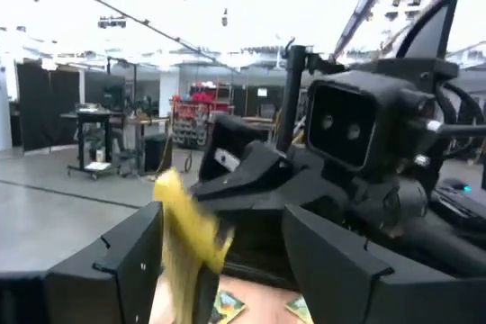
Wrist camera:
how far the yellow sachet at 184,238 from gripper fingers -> around 18 millimeters
